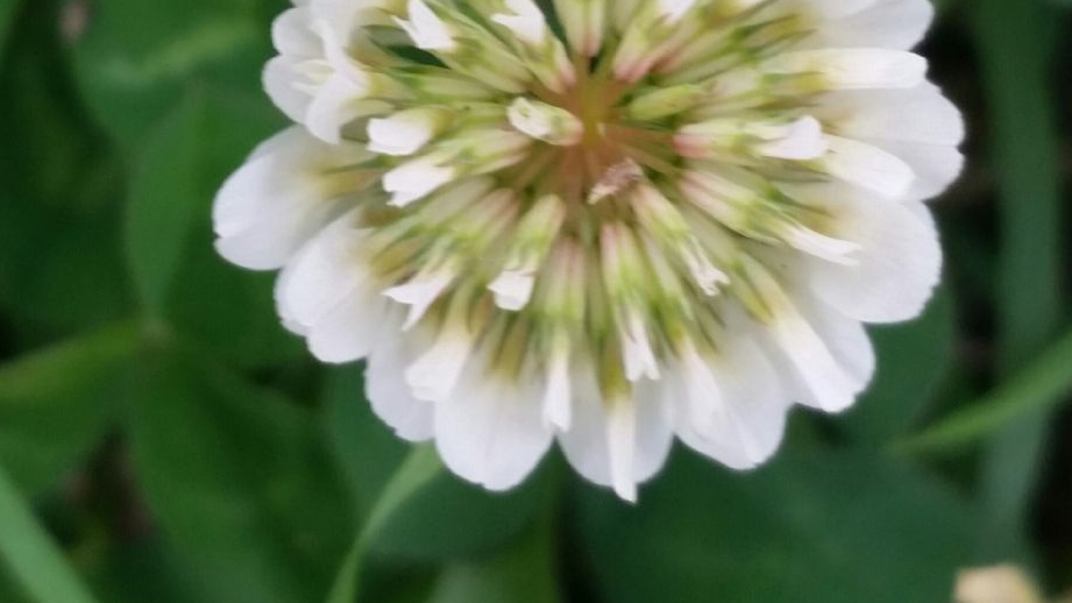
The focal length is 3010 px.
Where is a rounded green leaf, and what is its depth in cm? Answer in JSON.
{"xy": [780, 570], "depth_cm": 11.4}
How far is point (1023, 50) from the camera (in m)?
0.125
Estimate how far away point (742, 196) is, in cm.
8.2
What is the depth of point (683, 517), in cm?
11.4
